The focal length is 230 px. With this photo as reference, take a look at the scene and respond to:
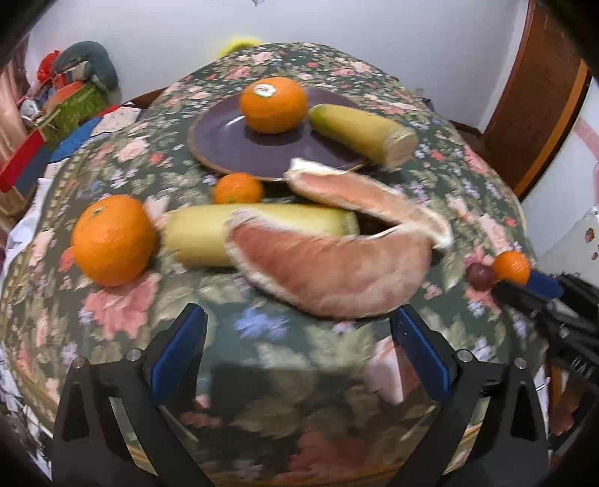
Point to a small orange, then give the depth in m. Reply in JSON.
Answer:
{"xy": [238, 189], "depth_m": 0.140}

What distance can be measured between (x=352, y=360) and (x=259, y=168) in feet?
0.503

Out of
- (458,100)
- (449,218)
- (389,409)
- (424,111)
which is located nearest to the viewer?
(389,409)

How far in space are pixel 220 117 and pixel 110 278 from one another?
0.661 ft

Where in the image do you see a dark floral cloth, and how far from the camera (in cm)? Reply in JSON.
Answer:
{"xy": [262, 393], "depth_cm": 8.8}

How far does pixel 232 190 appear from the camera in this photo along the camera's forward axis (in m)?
0.140

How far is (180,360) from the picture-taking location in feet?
0.237

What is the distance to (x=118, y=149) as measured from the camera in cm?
19.4

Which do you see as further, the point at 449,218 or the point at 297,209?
the point at 449,218

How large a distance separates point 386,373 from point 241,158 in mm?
189

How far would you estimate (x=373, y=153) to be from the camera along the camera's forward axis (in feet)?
0.510

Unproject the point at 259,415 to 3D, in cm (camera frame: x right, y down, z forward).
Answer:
(-1.8, 7.8, 8.0)

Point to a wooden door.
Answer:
[535,112]

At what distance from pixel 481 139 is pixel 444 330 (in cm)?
241.2

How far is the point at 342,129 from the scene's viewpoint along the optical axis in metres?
0.174

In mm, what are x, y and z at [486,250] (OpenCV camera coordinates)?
(161, 8, 151)

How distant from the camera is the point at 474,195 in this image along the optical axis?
0.199 meters

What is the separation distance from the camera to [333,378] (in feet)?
0.307

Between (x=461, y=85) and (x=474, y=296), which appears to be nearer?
(x=474, y=296)

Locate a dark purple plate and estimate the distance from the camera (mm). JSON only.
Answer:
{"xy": [225, 146], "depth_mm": 194}

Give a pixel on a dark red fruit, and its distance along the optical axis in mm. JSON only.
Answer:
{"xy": [480, 276], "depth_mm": 121}

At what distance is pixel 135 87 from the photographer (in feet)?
3.196
